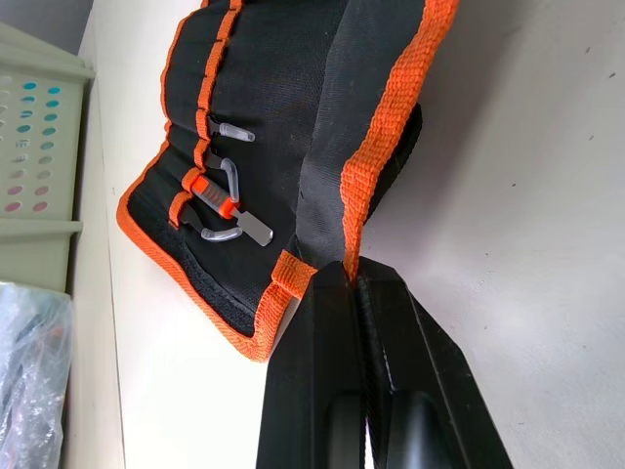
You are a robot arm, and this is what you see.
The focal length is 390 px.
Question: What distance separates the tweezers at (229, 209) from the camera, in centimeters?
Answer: approximately 16.4 cm

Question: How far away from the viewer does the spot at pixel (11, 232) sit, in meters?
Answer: approximately 0.309 m

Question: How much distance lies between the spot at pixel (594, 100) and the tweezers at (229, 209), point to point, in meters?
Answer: approximately 0.129 m

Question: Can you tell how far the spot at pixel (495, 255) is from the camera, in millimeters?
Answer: approximately 96 mm

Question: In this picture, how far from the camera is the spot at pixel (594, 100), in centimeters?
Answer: approximately 8.4 cm

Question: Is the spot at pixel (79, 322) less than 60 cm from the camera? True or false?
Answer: true

